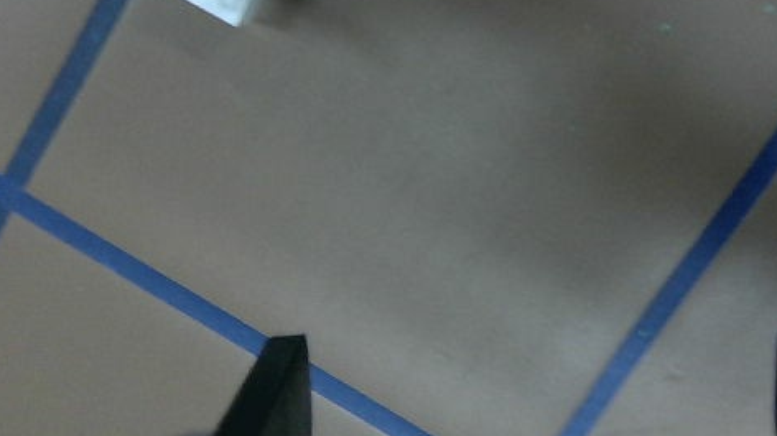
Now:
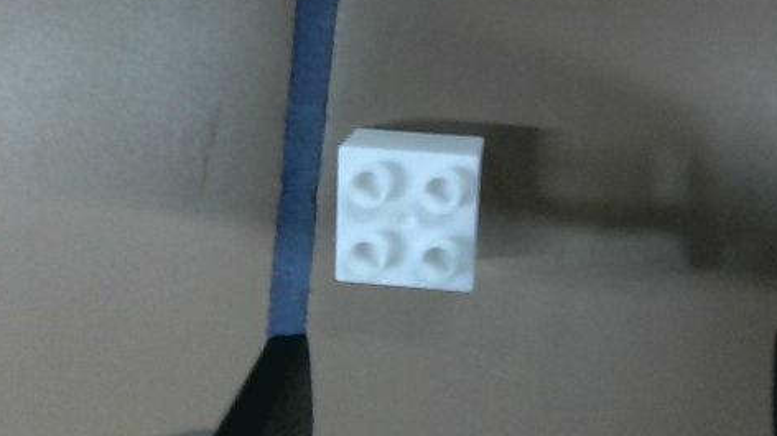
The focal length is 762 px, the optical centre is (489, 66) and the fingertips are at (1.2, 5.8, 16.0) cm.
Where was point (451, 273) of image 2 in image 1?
[228, 8]
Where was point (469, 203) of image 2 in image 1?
out of view
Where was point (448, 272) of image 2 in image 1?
[226, 6]
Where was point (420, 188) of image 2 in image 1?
out of view
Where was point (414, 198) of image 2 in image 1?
out of view
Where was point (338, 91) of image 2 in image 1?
out of view
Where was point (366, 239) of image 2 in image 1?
out of view
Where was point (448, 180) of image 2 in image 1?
out of view
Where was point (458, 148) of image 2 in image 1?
out of view
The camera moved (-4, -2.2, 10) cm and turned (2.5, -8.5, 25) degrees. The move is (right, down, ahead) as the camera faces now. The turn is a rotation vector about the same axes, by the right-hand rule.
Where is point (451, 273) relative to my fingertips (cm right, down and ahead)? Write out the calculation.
Match in image 1: (228, 8)
Lens distortion: small
With the camera's turn undone = (228, 8) rotated by (-2.5, 8.5, -25) degrees = (353, 129)
Shift in y = 129 - 273 = -144 px
Pixels from centre = 129 - 66 = 63 px
Depth = (focal length · move down - pixels from centre · move ahead) / shift = (762 · (-2.2) - 63 · 10) / (-144) = (-1676.4 - 630) / (-144) = -2306.4 / (-144) = 16.0 cm
Right of the camera = (x - centre x) · depth / focal length = (451 - 489) · 16.0 / 762 = -0.8 cm
Down from the camera = (y - centre y) · depth / focal length = (273 - 66) · 16.0 / 762 = 4.3 cm
From the fingertips = (right, down, depth) - fingertips = (-0.8, 4.3, 16.0) - (1.2, 5.8, 16.0) = (-2.0, -1.5, 0.0) cm
If I closed now, would that point be between the fingertips? maybe
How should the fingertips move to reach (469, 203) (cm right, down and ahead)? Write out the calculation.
Match in image 1: out of view, so can't triangulate
Depth ≈ 16.1 cm
Right of the camera = (x - centre x) · depth / focal length = (469 - 489) · 16.1 / 762 = -0.4 cm
Down from the camera = (y - centre y) · depth / focal length = (203 - 66) · 16.1 / 762 = 2.9 cm
From the fingertips = (right, down, depth) - fingertips = (-0.4, 2.9, 16.1) - (1.2, 5.8, 16.0) = (-1.6, -2.9, 0.1) cm
If I closed now, would that point be between the fingertips? no
